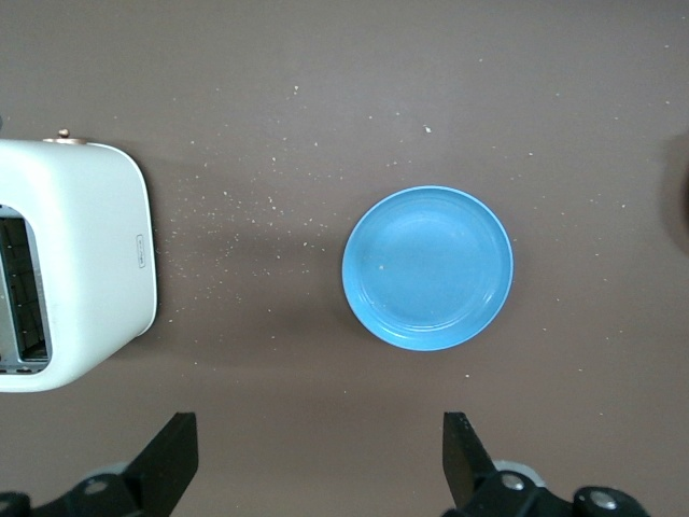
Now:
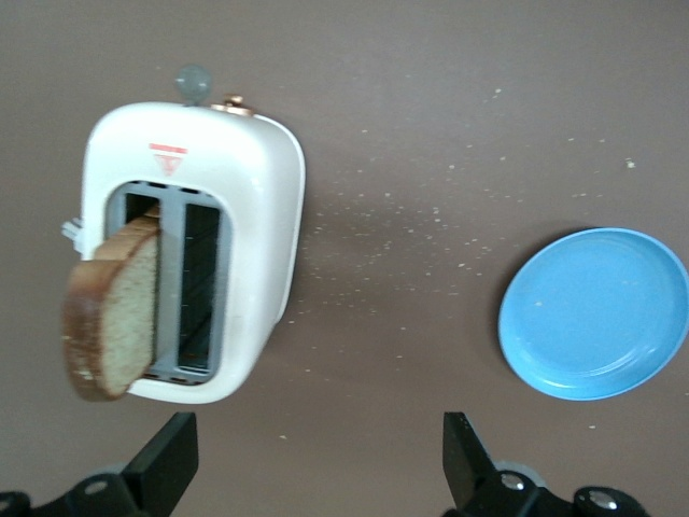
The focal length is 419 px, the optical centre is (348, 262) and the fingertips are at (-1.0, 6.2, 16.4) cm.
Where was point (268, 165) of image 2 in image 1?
[59, 176]
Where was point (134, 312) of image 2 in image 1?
out of view
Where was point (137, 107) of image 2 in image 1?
out of view
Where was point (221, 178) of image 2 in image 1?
[13, 191]
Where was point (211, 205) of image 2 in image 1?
[15, 215]
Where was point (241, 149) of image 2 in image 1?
[26, 165]
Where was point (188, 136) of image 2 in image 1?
out of view
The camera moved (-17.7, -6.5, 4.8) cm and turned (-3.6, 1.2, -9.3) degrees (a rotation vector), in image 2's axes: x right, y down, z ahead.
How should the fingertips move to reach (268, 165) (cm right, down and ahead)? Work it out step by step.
Same point in image 1: (59, 176)
Lens distortion: small
With the camera's turn undone = (59, 176) rotated by (3.6, -1.2, 9.3) degrees = (61, 99)
Disparity in x = 61 - 268 = -207 px
Pixels from centre = 61 - 348 = -287 px
Depth = (focal length * move right - pixels from centre * move ahead) / disparity = (419 * (-17.7) - (-287) * 4.8) / (-207) = (-7416.3 - (-1377.6)) / (-207) = -6038.7 / (-207) = 29.2 cm
Right of the camera = (x - centre x) * depth / focal length = (268 - 348) * 29.2 / 419 = -5.6 cm
Down from the camera = (y - centre y) * depth / focal length = (165 - 262) * 29.2 / 419 = -6.8 cm
From the fingertips = (right, down, depth) - fingertips = (-5.6, -6.8, 29.2) - (-1.0, 6.2, 16.4) = (-4.6, -13.0, 12.8) cm
Between the fingers? no
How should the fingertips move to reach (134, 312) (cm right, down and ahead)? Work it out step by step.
Same point in image 1: out of view, so can't triangulate
Depth ~ 26.7 cm
Right of the camera ~ -13.8 cm
Down from the camera ~ 3.2 cm
From the fingertips = (right, down, depth) - fingertips = (-13.8, 3.2, 26.7) - (-1.0, 6.2, 16.4) = (-12.8, -3.0, 10.3) cm
Between the fingers? no
